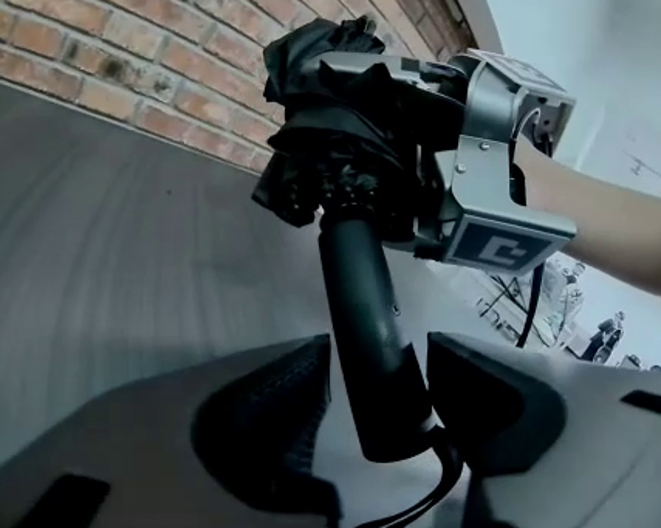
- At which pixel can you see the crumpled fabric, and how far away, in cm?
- (341, 129), 9 cm
